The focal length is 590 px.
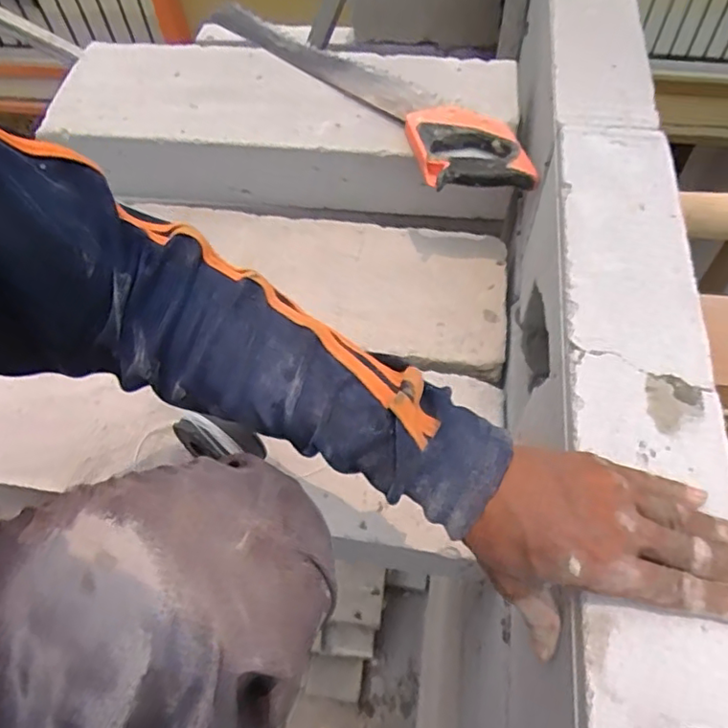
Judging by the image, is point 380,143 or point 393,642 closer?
point 380,143

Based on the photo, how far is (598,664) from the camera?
12.21 inches

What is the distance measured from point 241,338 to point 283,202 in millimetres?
516

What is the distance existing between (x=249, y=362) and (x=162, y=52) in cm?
69.8

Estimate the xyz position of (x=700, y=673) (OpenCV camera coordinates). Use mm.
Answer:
(174, 160, 306)

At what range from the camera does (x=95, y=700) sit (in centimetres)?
27.4

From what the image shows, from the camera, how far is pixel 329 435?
32.7 centimetres

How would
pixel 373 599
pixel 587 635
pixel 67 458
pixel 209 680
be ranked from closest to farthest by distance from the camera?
1. pixel 209 680
2. pixel 587 635
3. pixel 67 458
4. pixel 373 599

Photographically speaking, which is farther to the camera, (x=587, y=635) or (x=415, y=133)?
(x=415, y=133)

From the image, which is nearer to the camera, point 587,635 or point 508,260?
point 587,635

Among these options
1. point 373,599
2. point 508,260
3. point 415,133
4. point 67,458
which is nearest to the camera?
point 67,458

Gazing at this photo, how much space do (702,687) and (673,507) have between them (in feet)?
0.296

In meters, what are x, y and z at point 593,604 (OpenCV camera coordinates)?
(0.126, 0.132, 0.325)

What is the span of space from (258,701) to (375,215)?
0.619 metres

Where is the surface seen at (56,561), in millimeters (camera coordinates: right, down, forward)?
(-151, 97, 291)

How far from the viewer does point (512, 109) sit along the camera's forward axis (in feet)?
2.526

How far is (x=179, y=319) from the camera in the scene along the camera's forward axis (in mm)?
332

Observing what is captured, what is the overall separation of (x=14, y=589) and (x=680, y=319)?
456 mm

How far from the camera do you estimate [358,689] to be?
8.092 feet

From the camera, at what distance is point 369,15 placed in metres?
1.401

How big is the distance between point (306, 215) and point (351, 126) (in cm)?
13.0

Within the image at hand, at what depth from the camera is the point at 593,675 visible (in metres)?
0.307

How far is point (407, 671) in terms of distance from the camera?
2.497 m
